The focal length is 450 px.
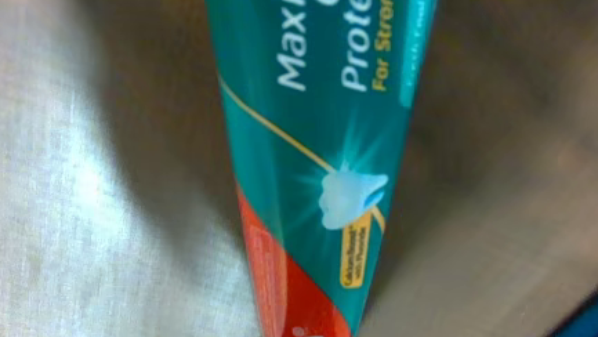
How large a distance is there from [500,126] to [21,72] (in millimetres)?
75

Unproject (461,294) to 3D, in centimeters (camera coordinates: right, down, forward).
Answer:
(3.5, 2.8, 9.6)

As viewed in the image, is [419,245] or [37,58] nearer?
[37,58]

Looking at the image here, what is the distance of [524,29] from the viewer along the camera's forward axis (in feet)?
0.221

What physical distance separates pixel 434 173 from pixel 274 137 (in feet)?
0.120

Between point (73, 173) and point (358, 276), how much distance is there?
5.0cm

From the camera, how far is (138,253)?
8.5 centimetres

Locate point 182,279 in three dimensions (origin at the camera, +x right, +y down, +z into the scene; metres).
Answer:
(-0.023, 0.022, 0.089)

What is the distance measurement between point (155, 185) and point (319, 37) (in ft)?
0.140

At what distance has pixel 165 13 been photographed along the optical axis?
6.3 centimetres

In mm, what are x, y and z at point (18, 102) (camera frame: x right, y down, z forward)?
(-43, -10, 69)

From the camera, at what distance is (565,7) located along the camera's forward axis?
0.066 metres

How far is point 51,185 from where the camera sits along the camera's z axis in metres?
0.076

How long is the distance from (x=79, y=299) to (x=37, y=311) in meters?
0.010

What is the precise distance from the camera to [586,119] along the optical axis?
7.6 cm

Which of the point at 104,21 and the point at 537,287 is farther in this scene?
the point at 537,287

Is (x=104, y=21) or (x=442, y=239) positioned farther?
(x=442, y=239)

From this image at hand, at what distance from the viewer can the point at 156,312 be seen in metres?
0.093

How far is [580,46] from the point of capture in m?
0.070

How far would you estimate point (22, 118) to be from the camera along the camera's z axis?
70 mm
